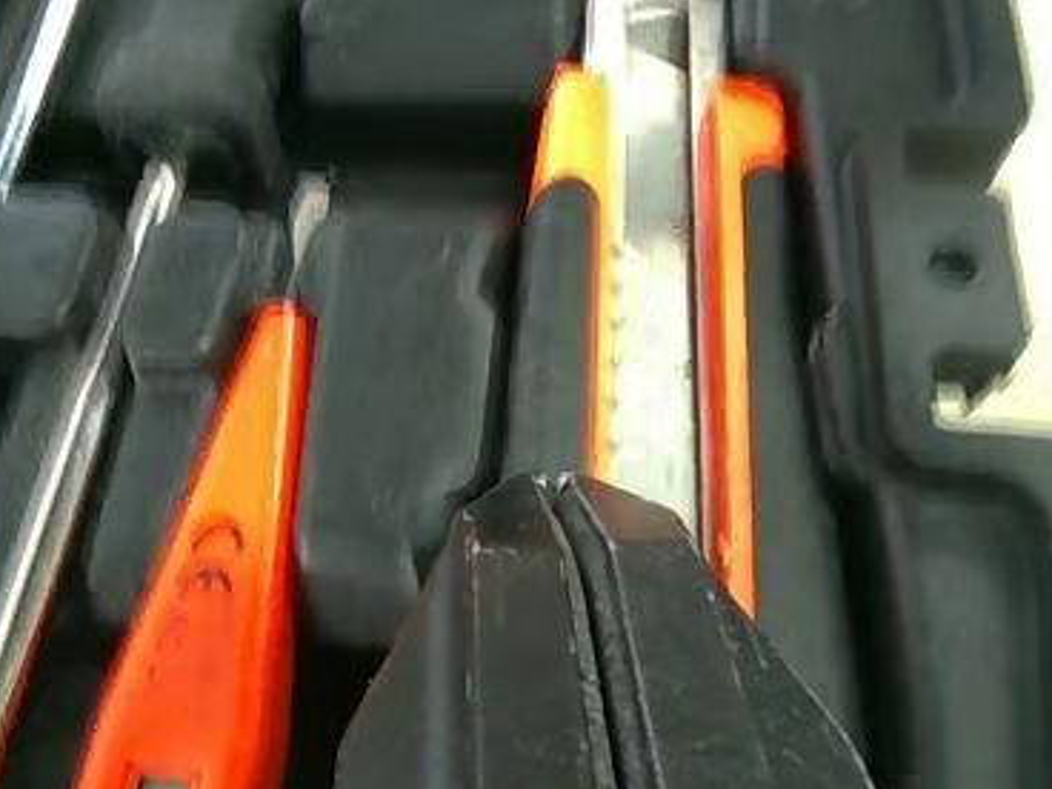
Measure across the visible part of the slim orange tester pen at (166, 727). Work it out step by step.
Physical size ≈ 1.7 cm
Endpoints: (99, 710), (285, 757)
Size in pixels = √((285 − 99)² + (757 − 710)²) = 192 px
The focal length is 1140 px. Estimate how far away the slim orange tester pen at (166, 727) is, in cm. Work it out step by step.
Distance = focal length × physical size / size in pixels = 1140 × 1.7 / 192 = 10.1 cm
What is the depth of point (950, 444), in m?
0.098
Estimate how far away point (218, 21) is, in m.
0.134
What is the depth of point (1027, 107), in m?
0.115
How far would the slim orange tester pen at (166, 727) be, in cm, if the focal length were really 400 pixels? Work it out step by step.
Distance = focal length × physical size / size in pixels = 400 × 1.7 / 192 = 3.5 cm
